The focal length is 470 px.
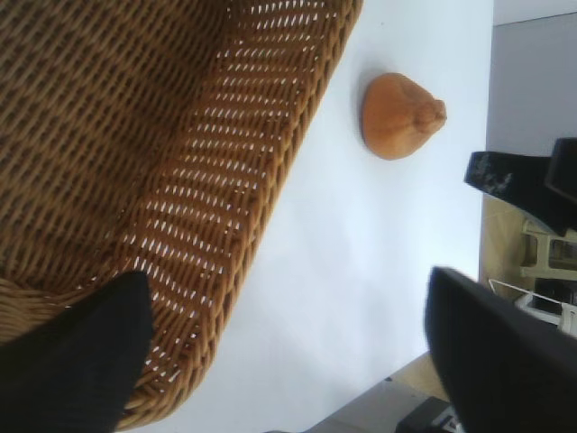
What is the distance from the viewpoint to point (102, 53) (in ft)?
0.829

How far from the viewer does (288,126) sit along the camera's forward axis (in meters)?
0.263

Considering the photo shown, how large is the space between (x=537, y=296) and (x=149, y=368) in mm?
3564

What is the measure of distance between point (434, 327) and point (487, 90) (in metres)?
0.616

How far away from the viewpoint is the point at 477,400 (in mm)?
98

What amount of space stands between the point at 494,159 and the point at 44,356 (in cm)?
26.8

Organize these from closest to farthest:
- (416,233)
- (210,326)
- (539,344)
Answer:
(539,344) < (210,326) < (416,233)

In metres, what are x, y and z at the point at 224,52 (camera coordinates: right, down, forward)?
(-0.046, -0.101, 0.311)

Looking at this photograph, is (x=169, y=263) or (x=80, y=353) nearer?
(x=80, y=353)

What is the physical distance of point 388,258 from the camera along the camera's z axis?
1.718ft

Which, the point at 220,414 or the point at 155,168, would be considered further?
the point at 220,414

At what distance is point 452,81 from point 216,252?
451 millimetres

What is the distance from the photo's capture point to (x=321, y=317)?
1.479ft

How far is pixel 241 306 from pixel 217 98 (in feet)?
0.555

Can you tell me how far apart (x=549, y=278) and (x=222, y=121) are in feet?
11.439

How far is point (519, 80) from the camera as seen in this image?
2.642ft

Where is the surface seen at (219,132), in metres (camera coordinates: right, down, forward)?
(-0.045, -0.044, 0.285)

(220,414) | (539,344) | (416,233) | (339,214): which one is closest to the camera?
(539,344)

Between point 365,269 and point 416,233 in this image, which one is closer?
point 365,269

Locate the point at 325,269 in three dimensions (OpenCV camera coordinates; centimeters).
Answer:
(3.1, 6.2, 44.8)

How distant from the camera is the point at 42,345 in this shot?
0.081m

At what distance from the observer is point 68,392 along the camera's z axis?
82mm

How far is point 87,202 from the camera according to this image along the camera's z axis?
256mm
